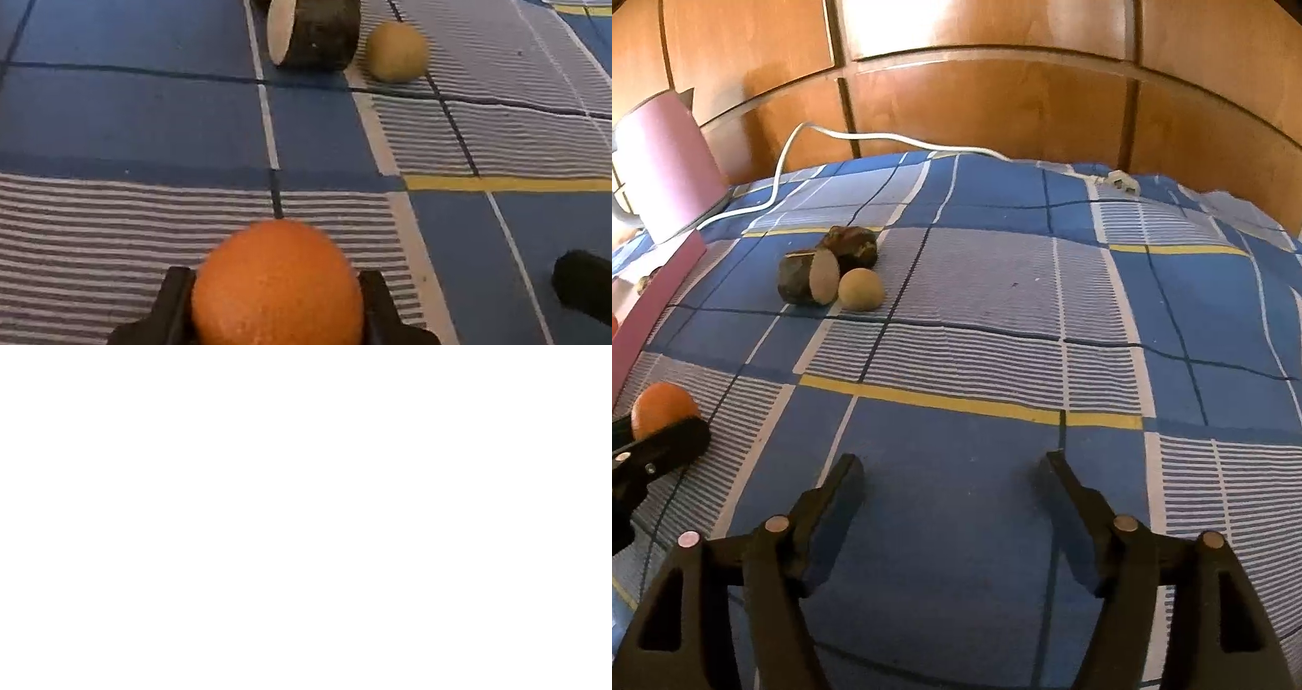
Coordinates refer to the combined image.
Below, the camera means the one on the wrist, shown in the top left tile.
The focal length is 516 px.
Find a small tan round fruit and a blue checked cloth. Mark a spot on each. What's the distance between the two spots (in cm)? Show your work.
Small tan round fruit: at (398, 53), depth ≈ 19.9 cm
Blue checked cloth: at (109, 34), depth ≈ 19.3 cm
Difference across the image ≈ 11.5 cm
Depth difference = 19.9 − 19.3 = 0.6 cm
Distance = √(difference across the image² + depth difference²) = √(11.5² + 0.6²) = 11.5 cm
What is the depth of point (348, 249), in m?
0.15
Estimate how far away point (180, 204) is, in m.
0.15
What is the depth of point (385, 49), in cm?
19.9
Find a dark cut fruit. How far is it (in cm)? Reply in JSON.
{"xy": [314, 22], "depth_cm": 18.0}
